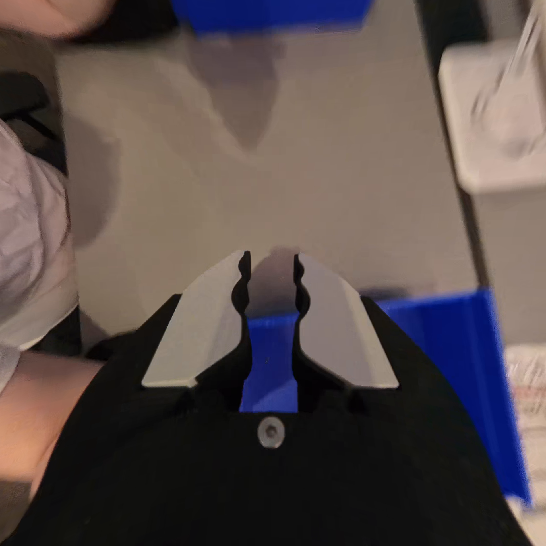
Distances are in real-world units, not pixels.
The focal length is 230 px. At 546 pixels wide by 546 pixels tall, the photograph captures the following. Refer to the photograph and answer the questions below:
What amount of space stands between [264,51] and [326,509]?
1.654 ft

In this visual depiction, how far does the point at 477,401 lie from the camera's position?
266 mm

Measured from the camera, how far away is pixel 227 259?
116 mm

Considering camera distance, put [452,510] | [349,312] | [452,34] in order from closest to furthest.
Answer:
[452,510]
[349,312]
[452,34]

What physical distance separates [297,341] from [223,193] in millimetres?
311

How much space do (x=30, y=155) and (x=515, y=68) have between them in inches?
30.99

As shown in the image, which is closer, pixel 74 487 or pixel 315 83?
pixel 74 487

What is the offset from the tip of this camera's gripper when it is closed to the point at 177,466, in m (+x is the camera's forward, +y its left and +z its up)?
(-0.099, 0.018, -0.047)

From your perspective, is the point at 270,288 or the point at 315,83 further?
the point at 315,83

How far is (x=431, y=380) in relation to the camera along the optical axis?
6.3cm

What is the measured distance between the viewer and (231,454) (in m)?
0.045

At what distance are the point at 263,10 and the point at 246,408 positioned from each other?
0.570m

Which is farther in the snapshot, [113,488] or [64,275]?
[64,275]

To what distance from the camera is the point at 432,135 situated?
1.203ft

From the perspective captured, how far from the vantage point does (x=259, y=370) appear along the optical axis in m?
0.319

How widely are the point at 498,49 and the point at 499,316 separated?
44.5 centimetres

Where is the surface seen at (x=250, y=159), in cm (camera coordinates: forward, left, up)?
(34.6, 3.3, 17.1)

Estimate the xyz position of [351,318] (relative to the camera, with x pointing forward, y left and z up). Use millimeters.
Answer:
(82, -28, -17)

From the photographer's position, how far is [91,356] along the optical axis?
292 millimetres

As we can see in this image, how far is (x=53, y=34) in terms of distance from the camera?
310mm

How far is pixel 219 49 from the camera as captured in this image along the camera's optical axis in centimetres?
35.6

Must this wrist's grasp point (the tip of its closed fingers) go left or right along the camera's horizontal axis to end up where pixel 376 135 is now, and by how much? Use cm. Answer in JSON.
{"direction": "right", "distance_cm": 16.3}

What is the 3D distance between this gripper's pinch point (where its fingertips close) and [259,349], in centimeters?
21.5

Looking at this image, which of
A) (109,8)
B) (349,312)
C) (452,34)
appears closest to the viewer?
(349,312)

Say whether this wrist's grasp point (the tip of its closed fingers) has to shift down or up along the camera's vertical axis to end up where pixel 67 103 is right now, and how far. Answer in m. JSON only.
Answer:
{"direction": "up", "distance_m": 0.237}

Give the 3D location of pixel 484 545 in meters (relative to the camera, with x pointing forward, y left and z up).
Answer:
(0.036, -0.033, -0.043)

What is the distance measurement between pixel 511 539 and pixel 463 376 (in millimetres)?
320
